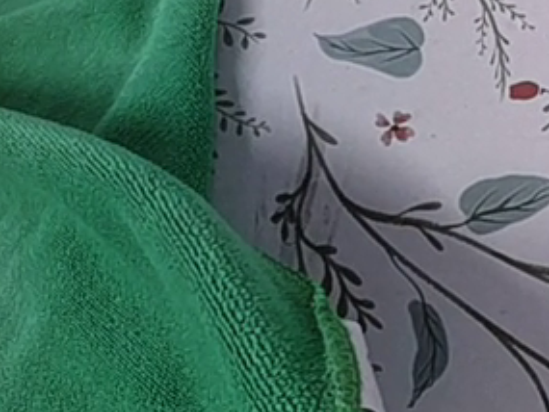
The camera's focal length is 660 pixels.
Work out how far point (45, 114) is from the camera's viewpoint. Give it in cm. 23.1 centimeters
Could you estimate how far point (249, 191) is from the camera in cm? 19.5 centimeters
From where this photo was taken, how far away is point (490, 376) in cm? 15.7 centimeters
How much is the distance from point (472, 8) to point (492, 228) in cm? 6.5 centimeters
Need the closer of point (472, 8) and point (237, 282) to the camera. Point (237, 282)
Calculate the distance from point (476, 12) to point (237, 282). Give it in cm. 10.6 centimeters
